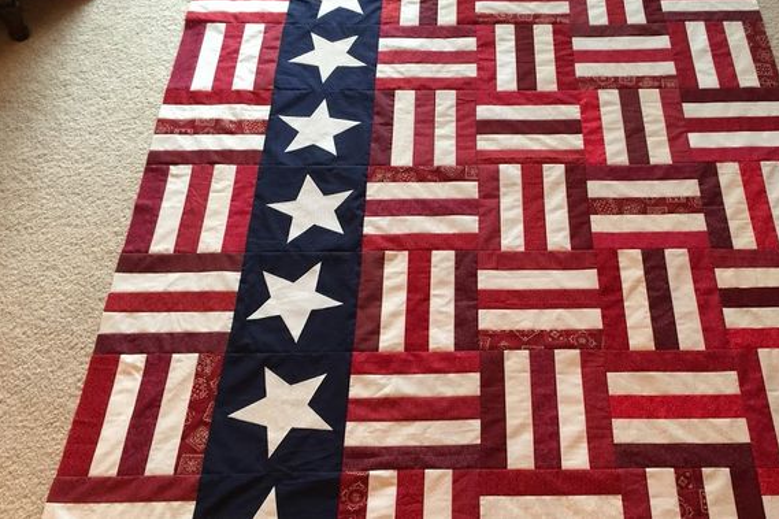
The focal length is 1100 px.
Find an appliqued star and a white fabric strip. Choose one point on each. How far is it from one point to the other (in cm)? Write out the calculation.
Appliqued star: pixel (284, 410), depth ≈ 210.1 cm
White fabric strip: pixel (681, 430), depth ≈ 209.4 cm
Offset in the image plane ≈ 75.8 cm
Depth offset = 210.1 - 209.4 = 0.7 cm
Straight-line distance = √(offset in the image plane² + depth offset²) = √(75.8² + 0.7²) = 75.8 cm
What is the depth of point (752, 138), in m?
2.502
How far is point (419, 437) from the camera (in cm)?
208.3
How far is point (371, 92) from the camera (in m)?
2.567
